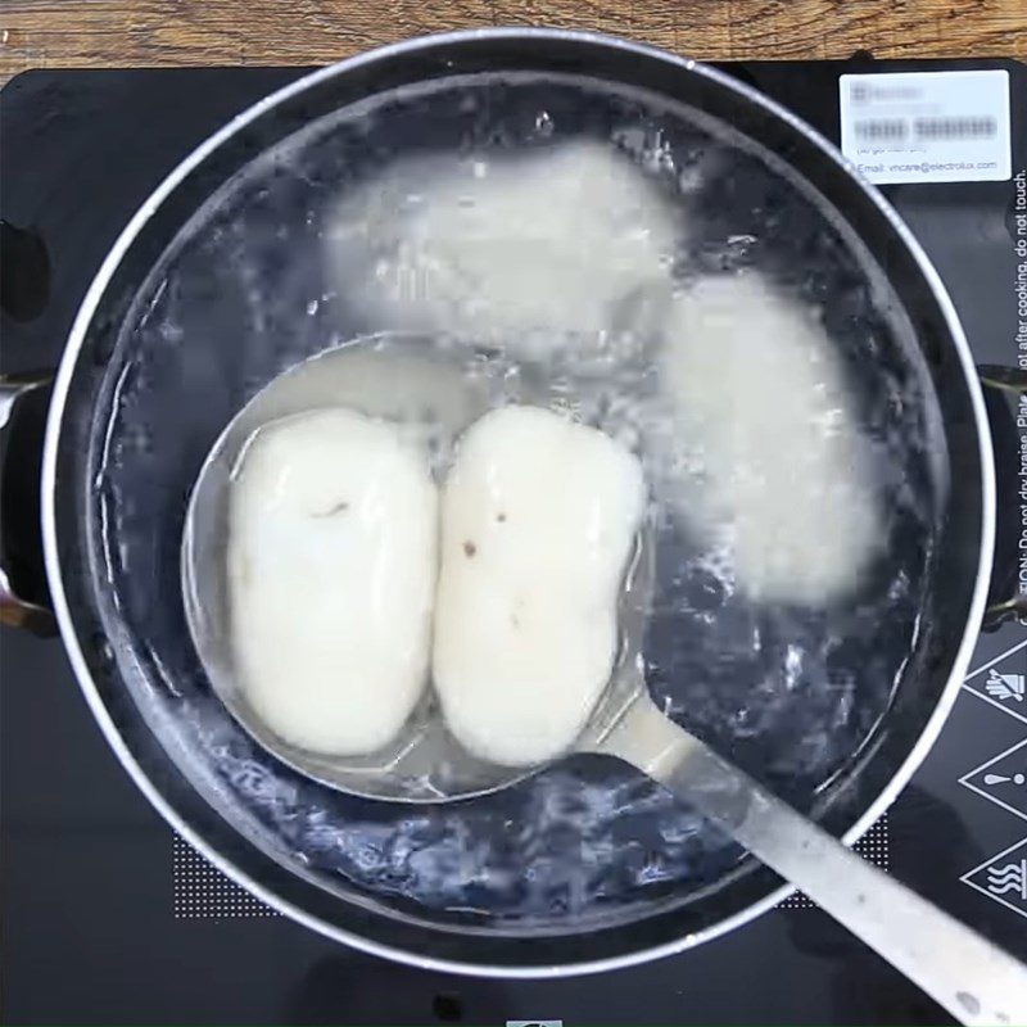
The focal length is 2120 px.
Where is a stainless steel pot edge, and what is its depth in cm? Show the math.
Pixel: (66, 612)
Edges: (46, 439), (990, 574)
Apparent span = sqrt((990 - 46)**2 + (574 - 439)**2) = 954 px
Actual span ~ 23.8 cm
Distance from the camera = focal length * actual span / apparent span = 2120 * 23.8 / 954 = 52.9 cm
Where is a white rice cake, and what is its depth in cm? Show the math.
Pixel: (530, 579)
Edges: (507, 764), (551, 412)
Apparent span = sqrt((551 - 507)**2 + (764 - 412)**2) = 355 px
Actual span ~ 8.8 cm
Distance from the camera = focal length * actual span / apparent span = 2120 * 8.8 / 355 = 52.6 cm
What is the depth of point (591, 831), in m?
0.558
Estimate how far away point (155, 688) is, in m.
0.558
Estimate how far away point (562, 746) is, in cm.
53.7
